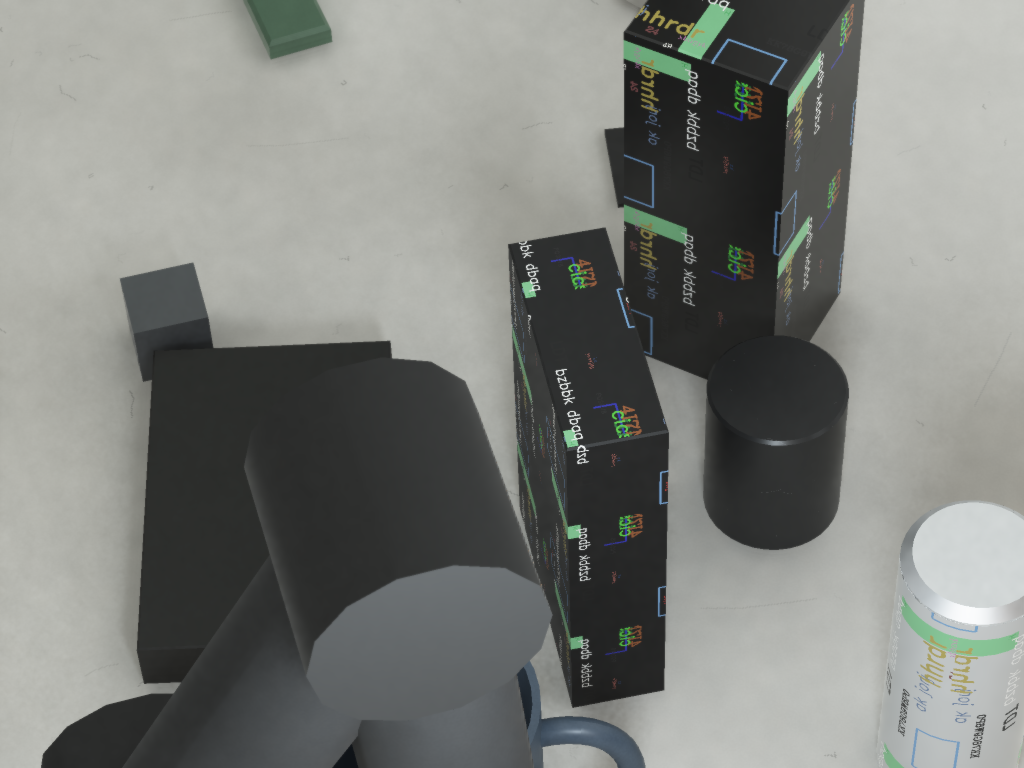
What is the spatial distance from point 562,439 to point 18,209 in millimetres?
390

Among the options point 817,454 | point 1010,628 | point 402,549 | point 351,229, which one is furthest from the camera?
point 351,229

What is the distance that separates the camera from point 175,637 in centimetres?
117.1

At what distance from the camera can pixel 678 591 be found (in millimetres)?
1208

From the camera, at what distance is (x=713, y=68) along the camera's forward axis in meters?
1.134

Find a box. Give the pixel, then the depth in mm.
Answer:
(736, 170), 1169 mm

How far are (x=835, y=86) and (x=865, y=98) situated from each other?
20.3 centimetres

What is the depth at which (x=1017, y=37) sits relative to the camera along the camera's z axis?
139.9 centimetres

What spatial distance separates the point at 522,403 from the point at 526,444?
2.0 cm

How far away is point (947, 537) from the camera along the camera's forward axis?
1.056 metres

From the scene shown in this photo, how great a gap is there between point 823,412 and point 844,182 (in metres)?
0.117

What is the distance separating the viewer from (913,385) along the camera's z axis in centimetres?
127.1

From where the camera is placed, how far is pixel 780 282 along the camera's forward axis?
1210 millimetres

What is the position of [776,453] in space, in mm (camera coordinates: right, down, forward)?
(102, 27, 1170)

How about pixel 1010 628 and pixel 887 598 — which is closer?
pixel 1010 628

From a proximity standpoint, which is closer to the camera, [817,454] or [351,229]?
[817,454]

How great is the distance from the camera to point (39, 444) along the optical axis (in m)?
1.265

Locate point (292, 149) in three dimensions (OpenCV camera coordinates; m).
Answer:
(-0.099, -0.105, 1.367)
